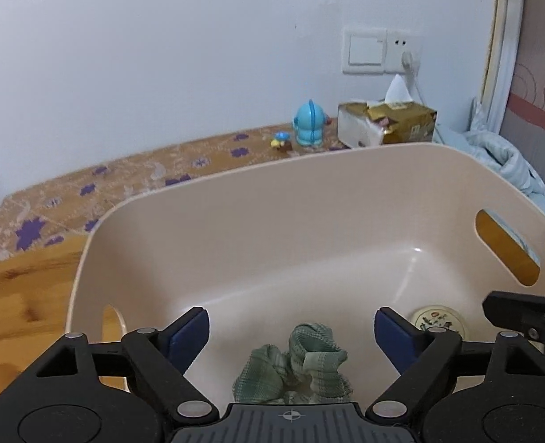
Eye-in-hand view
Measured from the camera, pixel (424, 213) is twenty-nine centimetres away.
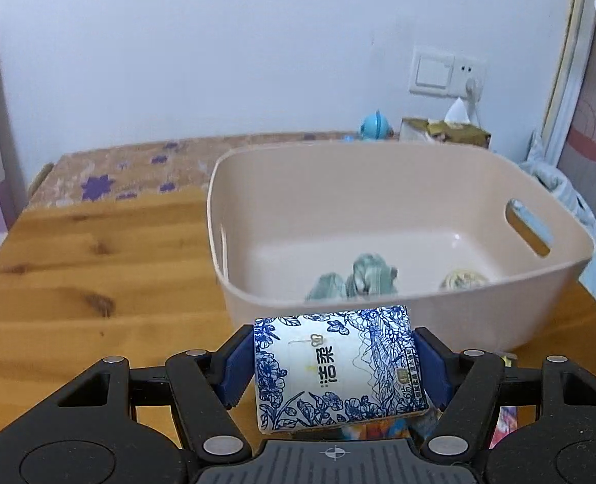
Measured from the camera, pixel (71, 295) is thirty-four centimetres away.
